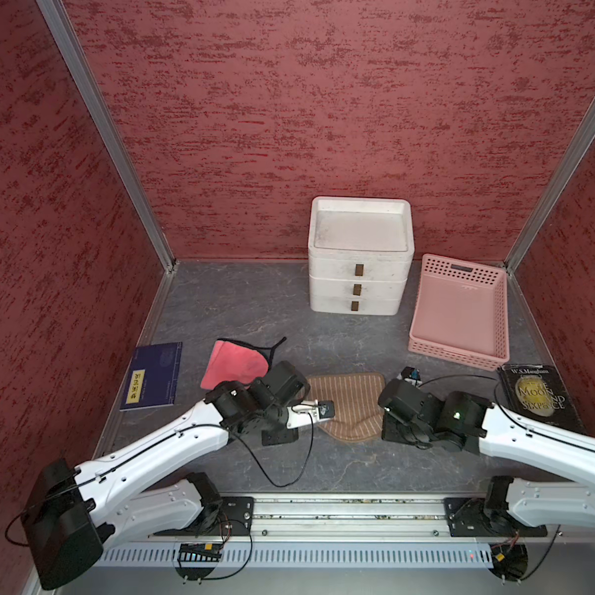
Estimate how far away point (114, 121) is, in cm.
90.0
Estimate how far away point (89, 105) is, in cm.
84.2
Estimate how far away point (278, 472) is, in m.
0.814
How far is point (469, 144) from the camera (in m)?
0.942
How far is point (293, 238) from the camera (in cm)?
119.0
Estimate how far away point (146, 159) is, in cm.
98.4
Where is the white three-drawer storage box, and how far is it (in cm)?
(361, 250), 91.5 cm
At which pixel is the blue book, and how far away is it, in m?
(152, 381), 0.943 m
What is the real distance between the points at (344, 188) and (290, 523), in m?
0.852
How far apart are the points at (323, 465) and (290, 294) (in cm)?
52.4
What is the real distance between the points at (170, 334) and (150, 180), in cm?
45.0
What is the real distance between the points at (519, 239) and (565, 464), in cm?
89.1
